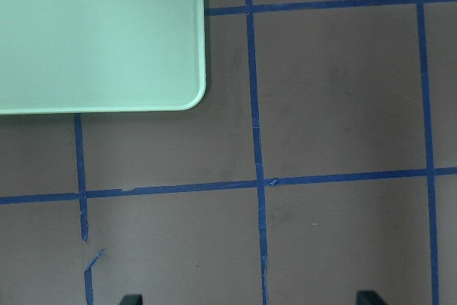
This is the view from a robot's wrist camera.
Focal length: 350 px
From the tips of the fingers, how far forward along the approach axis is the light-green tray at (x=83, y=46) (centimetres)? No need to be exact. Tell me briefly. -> About 33 centimeters, forward only.
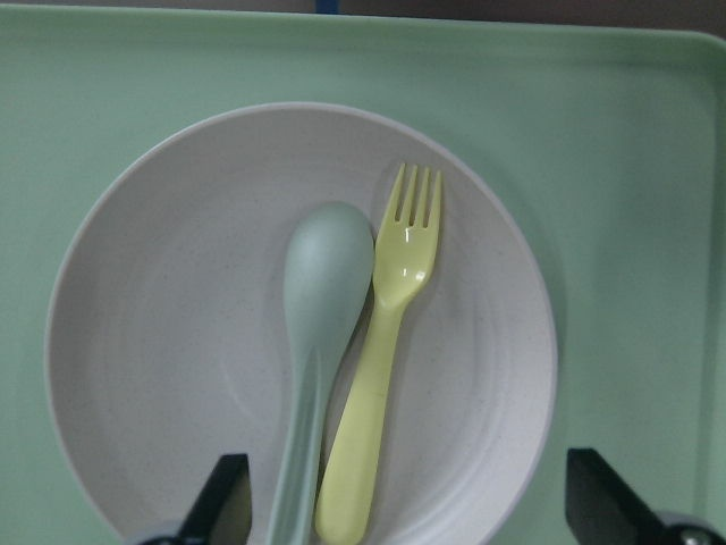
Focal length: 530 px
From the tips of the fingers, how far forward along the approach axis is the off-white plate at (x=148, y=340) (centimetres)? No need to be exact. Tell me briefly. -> About 7 centimeters, forward only.
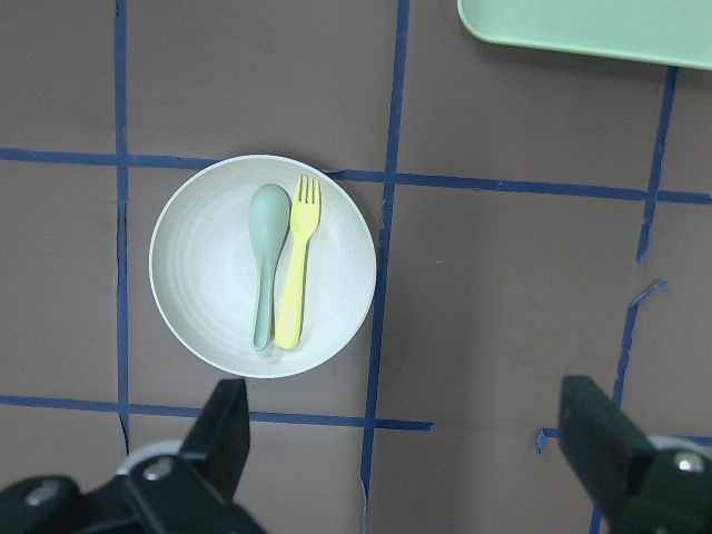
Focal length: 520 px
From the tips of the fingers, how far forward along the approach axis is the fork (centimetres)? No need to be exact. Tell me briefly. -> About 31 centimeters, forward only.
